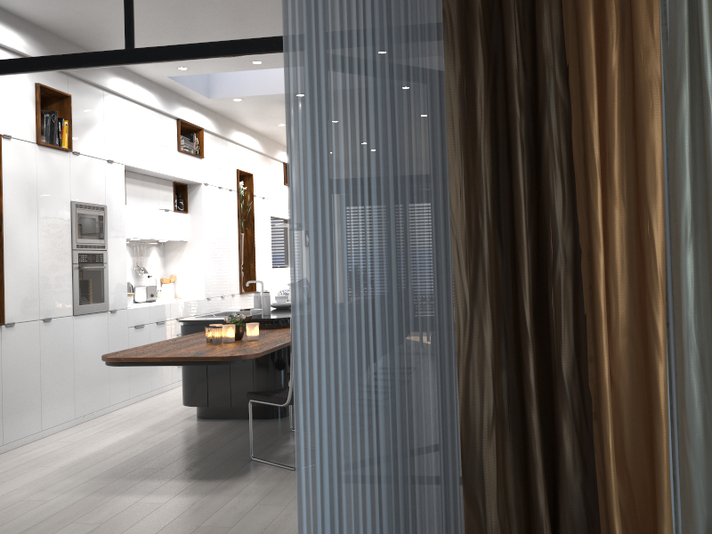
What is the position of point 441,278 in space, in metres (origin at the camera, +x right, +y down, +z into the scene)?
(0.27, 0.03, 2.46)

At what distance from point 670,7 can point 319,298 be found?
4.52 ft

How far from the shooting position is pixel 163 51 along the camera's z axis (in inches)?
114

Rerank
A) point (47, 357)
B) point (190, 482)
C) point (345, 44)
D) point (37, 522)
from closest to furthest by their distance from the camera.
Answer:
point (345, 44)
point (37, 522)
point (190, 482)
point (47, 357)

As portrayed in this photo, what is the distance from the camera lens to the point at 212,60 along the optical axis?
767 centimetres

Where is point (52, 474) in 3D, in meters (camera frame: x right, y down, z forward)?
(-2.00, 1.37, 5.32)

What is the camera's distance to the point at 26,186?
635 centimetres

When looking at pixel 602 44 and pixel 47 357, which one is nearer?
pixel 602 44

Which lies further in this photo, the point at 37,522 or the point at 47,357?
the point at 47,357

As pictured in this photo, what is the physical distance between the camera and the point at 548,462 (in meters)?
2.34

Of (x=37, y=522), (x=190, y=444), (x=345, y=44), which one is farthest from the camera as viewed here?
(x=190, y=444)

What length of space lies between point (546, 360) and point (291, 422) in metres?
4.32

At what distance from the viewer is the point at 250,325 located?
5755mm

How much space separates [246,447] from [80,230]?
2643 millimetres

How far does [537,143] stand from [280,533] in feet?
8.30

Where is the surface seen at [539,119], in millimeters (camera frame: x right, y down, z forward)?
(546, -437, 2313)

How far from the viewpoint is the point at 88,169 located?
727 centimetres

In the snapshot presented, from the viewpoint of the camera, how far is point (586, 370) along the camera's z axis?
2.32 meters

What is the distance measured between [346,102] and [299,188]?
1.03 ft

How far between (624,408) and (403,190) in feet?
3.04

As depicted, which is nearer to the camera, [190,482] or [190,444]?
[190,482]

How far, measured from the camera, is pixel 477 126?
7.55 ft

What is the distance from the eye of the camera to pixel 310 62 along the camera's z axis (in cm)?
254
